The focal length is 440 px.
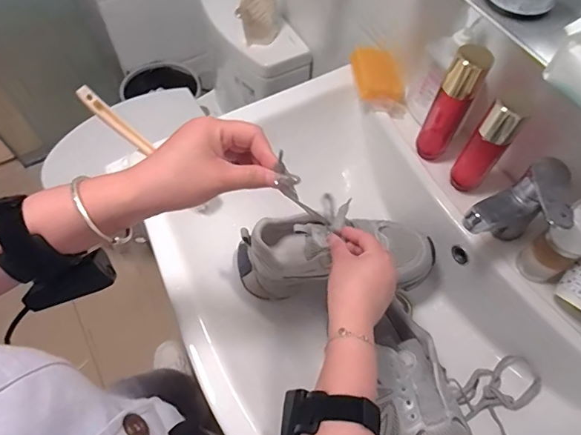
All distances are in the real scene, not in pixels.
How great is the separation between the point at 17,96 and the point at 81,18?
446 millimetres

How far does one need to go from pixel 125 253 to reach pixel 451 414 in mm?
1170

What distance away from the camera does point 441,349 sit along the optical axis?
2.086 ft

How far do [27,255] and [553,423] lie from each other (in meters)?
0.595

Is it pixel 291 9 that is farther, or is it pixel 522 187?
pixel 291 9

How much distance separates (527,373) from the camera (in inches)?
22.25

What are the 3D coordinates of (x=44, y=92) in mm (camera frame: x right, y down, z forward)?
(-1095, -557, 1965)

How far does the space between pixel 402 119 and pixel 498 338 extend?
1.161 ft

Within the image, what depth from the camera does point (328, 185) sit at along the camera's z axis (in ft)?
2.421

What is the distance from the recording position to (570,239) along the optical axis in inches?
18.59

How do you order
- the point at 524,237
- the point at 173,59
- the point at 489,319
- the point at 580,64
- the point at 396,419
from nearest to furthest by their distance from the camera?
1. the point at 580,64
2. the point at 396,419
3. the point at 524,237
4. the point at 489,319
5. the point at 173,59

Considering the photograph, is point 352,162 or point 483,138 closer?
point 483,138

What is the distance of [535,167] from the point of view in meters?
0.492

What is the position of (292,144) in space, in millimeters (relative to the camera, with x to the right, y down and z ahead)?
(4, -118, 704)

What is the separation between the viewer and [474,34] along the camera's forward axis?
0.556 metres

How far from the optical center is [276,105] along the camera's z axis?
678 mm

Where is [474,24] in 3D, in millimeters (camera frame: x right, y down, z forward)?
(228, -239, 541)

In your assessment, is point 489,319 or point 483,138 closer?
point 483,138

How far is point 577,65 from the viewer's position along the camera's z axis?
358mm

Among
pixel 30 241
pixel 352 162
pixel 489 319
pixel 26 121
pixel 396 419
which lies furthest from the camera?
pixel 26 121

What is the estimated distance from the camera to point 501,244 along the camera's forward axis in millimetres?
572

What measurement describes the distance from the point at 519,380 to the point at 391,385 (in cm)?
18.9

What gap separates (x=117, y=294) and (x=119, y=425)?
110.9cm
